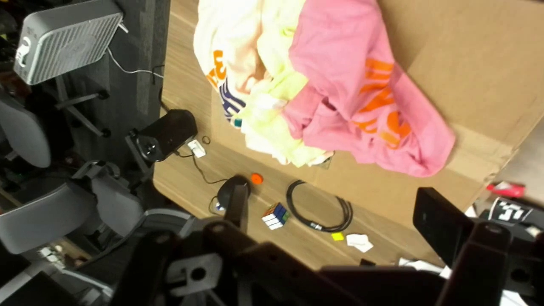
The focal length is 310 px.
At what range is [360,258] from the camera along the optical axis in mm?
1039

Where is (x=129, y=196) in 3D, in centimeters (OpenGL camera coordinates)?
(-95.4, -27.6, -207.6)

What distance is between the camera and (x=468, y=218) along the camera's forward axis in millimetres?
125

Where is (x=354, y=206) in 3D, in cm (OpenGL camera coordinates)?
(24.1, -15.5, -92.8)

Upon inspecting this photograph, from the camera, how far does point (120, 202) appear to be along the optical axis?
210.8cm

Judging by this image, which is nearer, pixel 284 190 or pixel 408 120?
pixel 408 120

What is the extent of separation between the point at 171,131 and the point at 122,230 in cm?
167.1

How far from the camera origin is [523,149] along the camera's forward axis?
0.640 meters

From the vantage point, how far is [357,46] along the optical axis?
0.355m

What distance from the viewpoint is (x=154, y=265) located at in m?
0.094

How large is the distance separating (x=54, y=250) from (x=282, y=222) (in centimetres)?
252.0

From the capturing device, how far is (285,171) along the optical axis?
0.604 meters

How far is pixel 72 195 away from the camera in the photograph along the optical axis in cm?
208.7

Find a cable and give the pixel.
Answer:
(333, 228)

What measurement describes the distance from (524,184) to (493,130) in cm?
39.5

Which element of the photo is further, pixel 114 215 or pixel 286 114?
pixel 114 215

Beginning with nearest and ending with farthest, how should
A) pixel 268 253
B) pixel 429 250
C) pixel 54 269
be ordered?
pixel 268 253, pixel 429 250, pixel 54 269

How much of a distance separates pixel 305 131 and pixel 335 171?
0.162m
